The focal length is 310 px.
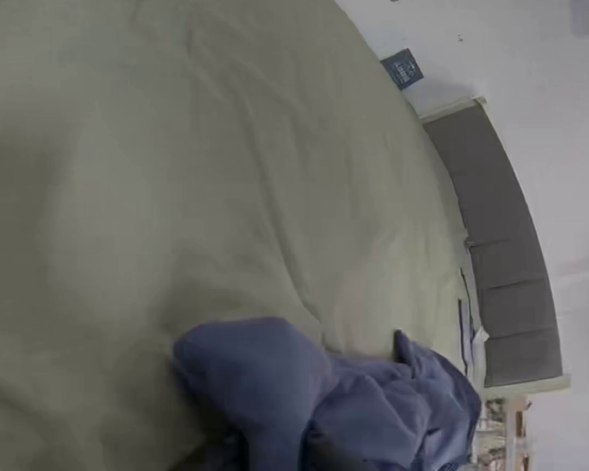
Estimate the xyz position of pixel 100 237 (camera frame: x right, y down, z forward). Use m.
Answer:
(-0.059, -0.001, 0.083)

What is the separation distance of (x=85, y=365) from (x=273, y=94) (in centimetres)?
19.4

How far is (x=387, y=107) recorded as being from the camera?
1.955 ft

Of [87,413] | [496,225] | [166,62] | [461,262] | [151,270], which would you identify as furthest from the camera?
[496,225]

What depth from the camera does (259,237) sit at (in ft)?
0.472

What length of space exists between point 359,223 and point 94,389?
8.75 inches

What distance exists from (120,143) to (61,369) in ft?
0.255

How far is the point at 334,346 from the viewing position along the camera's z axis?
0.558 ft

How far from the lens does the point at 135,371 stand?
0.076 m

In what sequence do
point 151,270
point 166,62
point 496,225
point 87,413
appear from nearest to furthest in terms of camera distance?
point 87,413, point 151,270, point 166,62, point 496,225

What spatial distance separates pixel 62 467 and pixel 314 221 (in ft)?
0.568

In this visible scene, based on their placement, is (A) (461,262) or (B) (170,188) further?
(A) (461,262)

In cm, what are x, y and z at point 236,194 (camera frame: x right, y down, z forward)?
(-2.6, -1.9, 14.0)

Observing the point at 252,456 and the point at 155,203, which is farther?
the point at 155,203

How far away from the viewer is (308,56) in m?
0.294

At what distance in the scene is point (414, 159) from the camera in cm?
63.3

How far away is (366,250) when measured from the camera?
248 millimetres

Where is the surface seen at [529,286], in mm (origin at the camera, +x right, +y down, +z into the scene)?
(792, 133, 837)

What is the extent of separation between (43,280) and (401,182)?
450mm

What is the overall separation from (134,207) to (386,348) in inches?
8.49

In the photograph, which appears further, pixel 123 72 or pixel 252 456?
pixel 123 72

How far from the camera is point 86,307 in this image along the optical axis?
72 mm

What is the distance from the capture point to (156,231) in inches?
3.96
